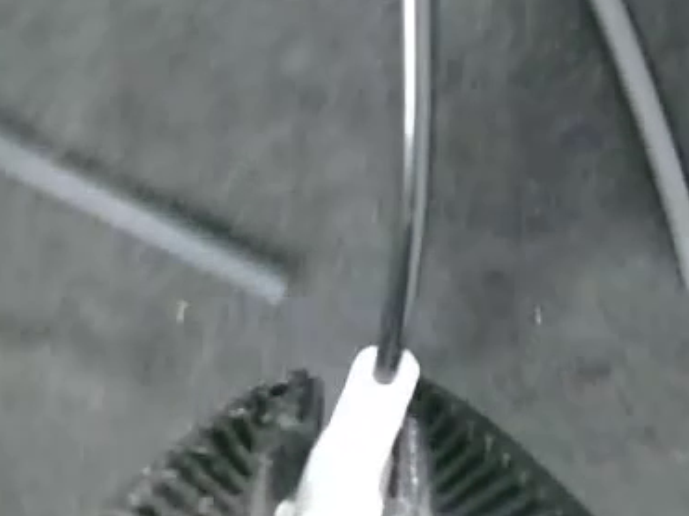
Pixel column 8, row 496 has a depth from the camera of 19 cm.
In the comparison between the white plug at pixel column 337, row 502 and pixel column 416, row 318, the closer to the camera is the white plug at pixel column 337, row 502.
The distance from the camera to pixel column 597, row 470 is 17 cm.
